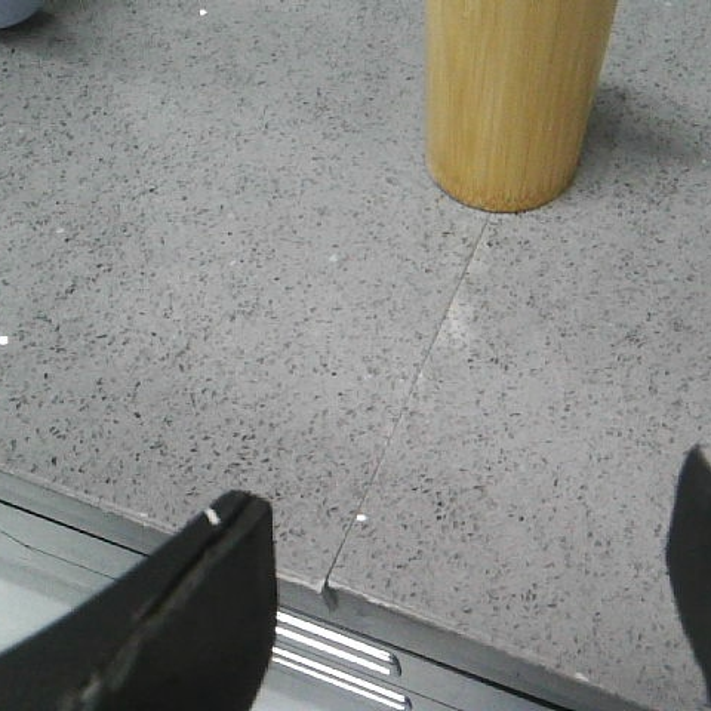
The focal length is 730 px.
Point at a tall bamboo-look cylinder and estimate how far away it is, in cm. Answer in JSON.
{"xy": [511, 67], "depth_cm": 29.5}
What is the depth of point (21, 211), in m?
0.363
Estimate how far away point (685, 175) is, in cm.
38.5
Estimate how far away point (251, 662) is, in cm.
10.5
